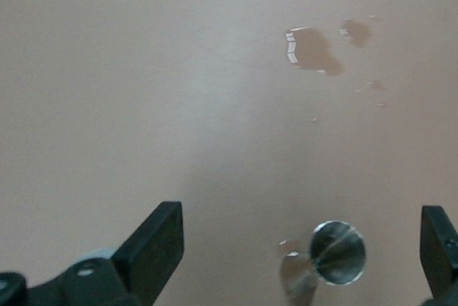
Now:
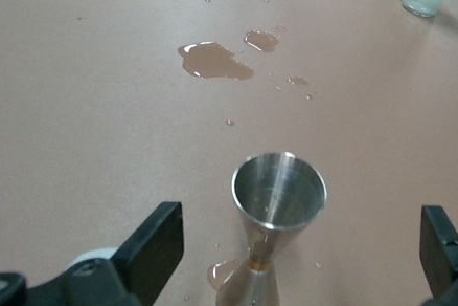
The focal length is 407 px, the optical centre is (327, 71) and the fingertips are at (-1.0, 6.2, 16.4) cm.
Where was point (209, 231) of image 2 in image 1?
[280, 213]
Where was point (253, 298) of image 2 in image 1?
[300, 286]
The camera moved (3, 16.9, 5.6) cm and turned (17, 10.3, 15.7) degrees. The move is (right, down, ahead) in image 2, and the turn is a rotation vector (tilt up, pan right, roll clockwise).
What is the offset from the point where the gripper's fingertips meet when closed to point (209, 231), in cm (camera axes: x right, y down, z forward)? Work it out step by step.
Match in image 1: (280, 213)
Lens distortion: small
With the camera's turn undone = (280, 213) rotated by (-17, -10.3, -15.7) degrees = (257, 397)
Disparity in y = 397 - 231 = 166 px
Pixels from centre = 397 - 71 = 326 px
Depth = (focal length · move down - pixels from centre · move ahead) / disparity = (407 · 16.9 - 326 · 5.6) / 166 = (6878.3 - 1825.6) / 166 = 5052.7 / 166 = 30.4 cm
Right of the camera = (x - centre x) · depth / focal length = (209 - 327) · 30.4 / 407 = -8.8 cm
Down from the camera = (y - centre y) · depth / focal length = (231 - 71) · 30.4 / 407 = 12.0 cm
Offset = (right, down, depth) - fingertips = (-8.8, 12.0, 30.4) - (-1.0, 6.2, 16.4) = (-7.8, 5.8, 14.0) cm
Between the fingers? no
